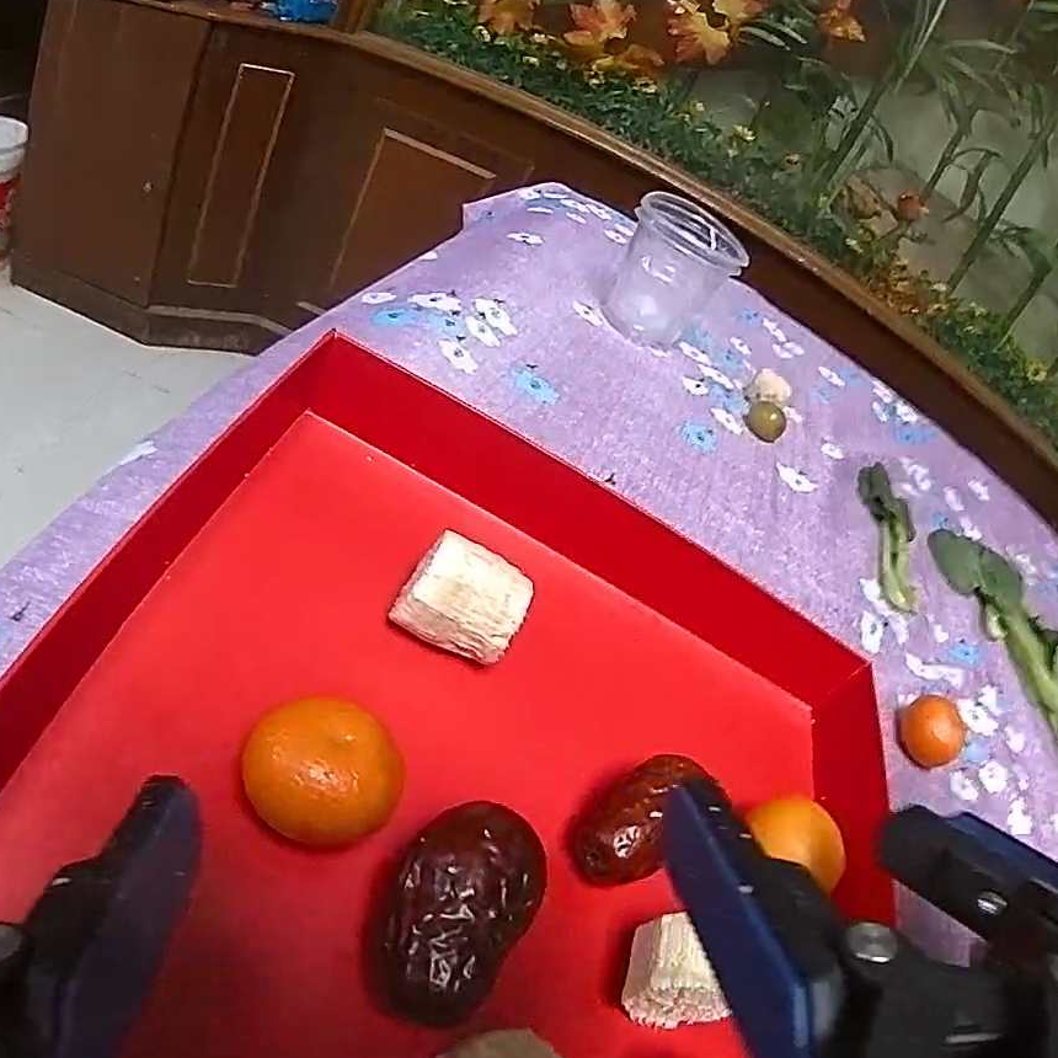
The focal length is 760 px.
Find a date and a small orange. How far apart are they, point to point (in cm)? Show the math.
Date: pixel (468, 892), depth ≈ 14.3 cm
Small orange: pixel (324, 769), depth ≈ 14.8 cm
Offset in the image plane ≈ 3.8 cm
Depth offset = 14.8 - 14.3 = 0.5 cm
Distance = √(offset in the image plane² + depth offset²) = √(3.8² + 0.5²) = 3.8 cm
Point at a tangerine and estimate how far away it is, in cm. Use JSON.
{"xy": [795, 831], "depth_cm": 19.0}
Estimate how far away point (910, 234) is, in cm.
106.6
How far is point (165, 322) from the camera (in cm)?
143.9
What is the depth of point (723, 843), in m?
0.095
